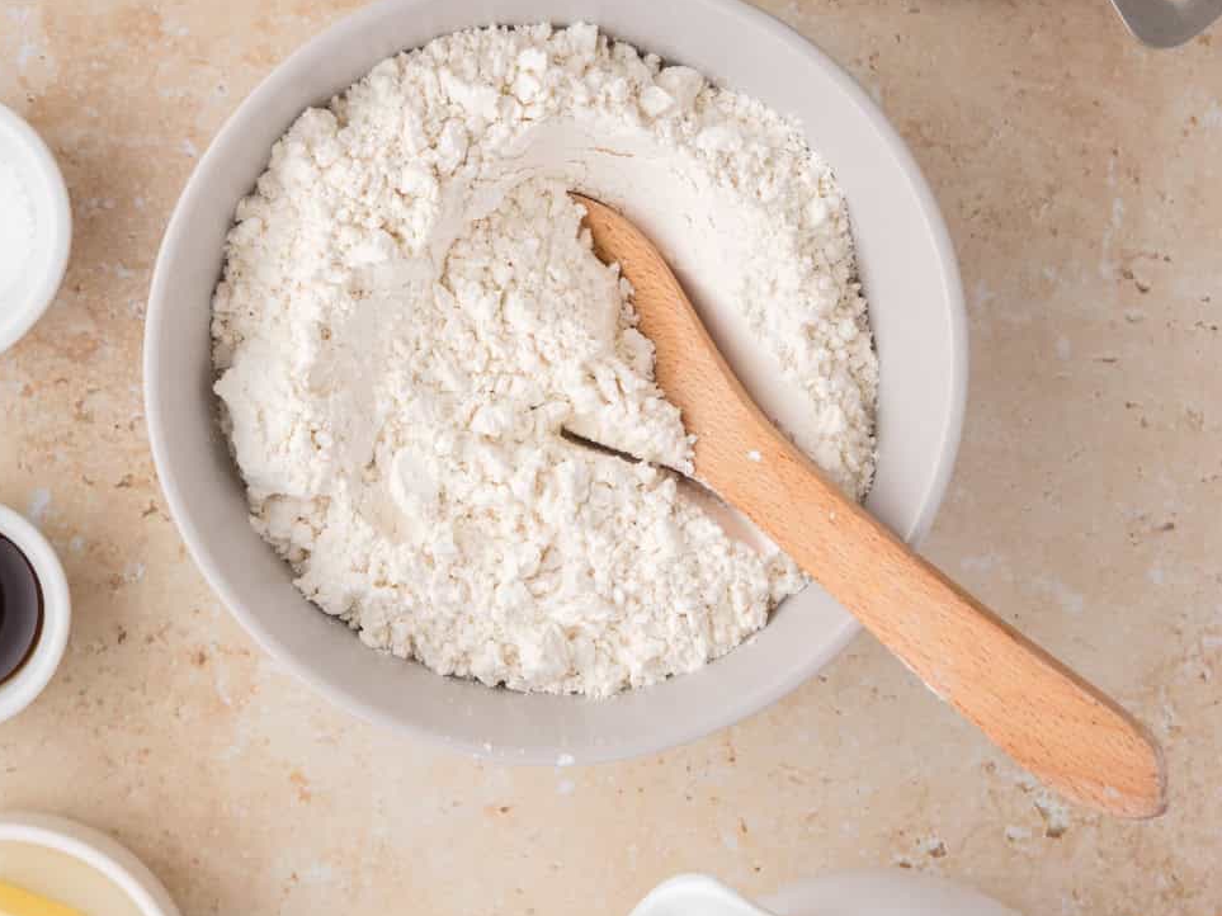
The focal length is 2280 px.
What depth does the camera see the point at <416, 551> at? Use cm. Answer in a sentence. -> It's 41cm away.
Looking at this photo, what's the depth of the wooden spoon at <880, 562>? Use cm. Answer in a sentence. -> That's 40cm.
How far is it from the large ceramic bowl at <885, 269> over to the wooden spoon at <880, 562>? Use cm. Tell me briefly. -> Around 6cm.
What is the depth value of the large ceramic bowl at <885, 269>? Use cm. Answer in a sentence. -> It's about 42cm away.
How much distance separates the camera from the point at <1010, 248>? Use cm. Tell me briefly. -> About 46cm.
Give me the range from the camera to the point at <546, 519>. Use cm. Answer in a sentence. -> The camera is 41cm from the point at <546, 519>.
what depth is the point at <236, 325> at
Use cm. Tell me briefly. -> Approximately 42cm.
